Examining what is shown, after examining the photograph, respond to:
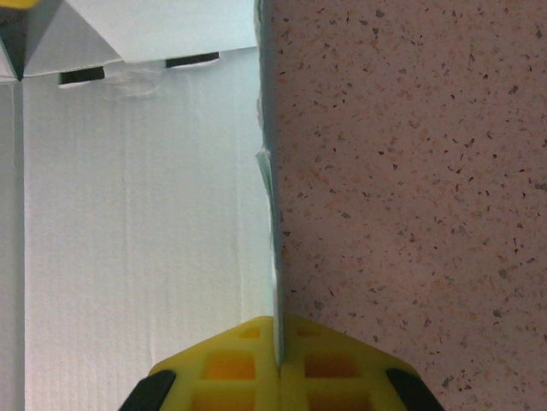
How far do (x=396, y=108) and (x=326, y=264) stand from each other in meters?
0.077

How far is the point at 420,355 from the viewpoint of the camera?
13.9cm

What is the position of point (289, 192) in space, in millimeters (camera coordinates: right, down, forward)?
(6, -7, 143)

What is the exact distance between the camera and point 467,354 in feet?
0.460

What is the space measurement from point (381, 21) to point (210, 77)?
3.33 inches

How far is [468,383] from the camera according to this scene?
0.139 m

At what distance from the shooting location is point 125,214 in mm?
134

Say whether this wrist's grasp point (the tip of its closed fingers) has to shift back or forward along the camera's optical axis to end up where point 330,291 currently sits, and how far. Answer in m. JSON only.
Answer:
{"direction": "forward", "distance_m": 0.047}

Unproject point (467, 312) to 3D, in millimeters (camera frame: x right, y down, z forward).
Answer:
(82, 45, 142)

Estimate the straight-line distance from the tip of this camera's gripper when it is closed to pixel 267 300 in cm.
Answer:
4.0

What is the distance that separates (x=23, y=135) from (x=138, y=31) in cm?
6.3

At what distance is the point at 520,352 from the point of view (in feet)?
0.465

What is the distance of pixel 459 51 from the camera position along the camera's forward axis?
155 mm

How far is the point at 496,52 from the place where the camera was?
156mm

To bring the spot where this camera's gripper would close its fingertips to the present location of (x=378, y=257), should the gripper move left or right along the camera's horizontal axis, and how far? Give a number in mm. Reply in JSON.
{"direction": "right", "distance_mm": 43}

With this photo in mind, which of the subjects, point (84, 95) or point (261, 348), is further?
point (84, 95)

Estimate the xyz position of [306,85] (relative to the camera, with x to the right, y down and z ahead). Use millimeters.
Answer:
(14, -55, 149)

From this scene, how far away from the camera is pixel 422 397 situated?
0.180ft

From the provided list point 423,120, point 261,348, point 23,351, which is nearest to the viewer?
point 261,348

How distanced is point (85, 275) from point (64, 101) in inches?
2.81

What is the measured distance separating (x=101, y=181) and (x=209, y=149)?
46 mm

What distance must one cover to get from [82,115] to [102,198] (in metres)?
0.035

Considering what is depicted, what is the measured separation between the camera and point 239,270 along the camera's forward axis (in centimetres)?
13.4

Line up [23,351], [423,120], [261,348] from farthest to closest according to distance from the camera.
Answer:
[423,120] → [23,351] → [261,348]

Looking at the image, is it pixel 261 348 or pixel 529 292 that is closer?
pixel 261 348

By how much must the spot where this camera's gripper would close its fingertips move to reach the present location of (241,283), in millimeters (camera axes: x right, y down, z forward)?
(-15, -5, 40)
